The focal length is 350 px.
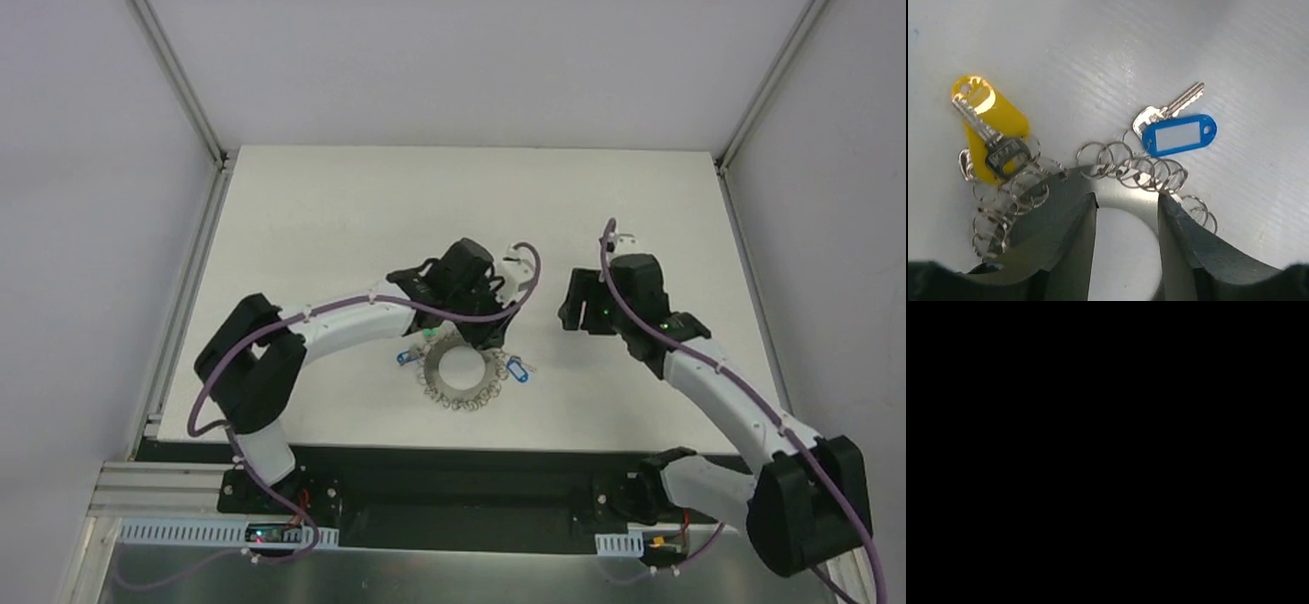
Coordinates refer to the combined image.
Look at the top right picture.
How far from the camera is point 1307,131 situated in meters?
0.230

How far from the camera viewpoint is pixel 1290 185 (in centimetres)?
23.4

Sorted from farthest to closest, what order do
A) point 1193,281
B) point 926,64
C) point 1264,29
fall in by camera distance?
1. point 1264,29
2. point 926,64
3. point 1193,281

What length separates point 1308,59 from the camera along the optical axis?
0.224 meters

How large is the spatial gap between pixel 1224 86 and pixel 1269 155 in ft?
0.186

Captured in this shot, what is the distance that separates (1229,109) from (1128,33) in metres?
0.079

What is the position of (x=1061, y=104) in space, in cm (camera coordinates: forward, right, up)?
(20.8, -2.7, 2.7)

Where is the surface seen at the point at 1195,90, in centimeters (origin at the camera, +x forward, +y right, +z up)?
(21.7, 5.4, 3.7)

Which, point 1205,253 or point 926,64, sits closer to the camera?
point 1205,253

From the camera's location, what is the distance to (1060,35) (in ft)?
0.669

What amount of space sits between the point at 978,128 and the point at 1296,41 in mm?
204

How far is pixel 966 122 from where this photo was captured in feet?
0.651

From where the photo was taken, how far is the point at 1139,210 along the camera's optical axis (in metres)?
0.222

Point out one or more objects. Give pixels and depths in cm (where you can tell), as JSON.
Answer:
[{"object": "blue key", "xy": [1177, 131], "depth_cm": 21.6}, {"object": "keyring", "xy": [1125, 216]}, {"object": "yellow key", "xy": [989, 119], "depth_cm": 20.1}]

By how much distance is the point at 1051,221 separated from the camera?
0.215 meters

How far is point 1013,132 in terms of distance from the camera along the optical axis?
20.4 cm

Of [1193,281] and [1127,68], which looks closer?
[1193,281]

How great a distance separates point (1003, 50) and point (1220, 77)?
0.429ft
